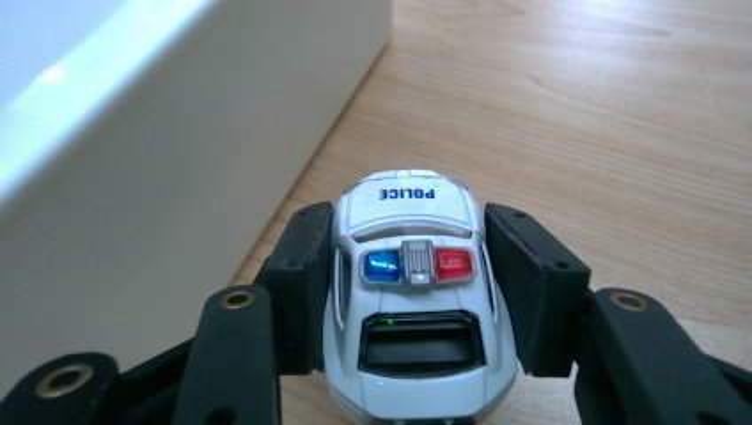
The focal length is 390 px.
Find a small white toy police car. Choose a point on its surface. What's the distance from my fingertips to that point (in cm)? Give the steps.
Where the fingertips would meet: pixel (405, 234), depth ≈ 11.2 cm
Small white toy police car: pixel (421, 356), depth ≈ 7.2 cm
Ahead = object depth - fingertip depth = 7.2 - 11.2 = -4.0 cm
Right of the fingertips ≈ 0.0 cm
Down from the fingertips ≈ 2.1 cm
Distance = √(ahead² + right² + down²) = √((-4.0)² + 0.0² + 2.1²) = 4.5 cm
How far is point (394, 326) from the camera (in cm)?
7.4
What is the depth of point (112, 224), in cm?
9.0
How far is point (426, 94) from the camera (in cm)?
19.1
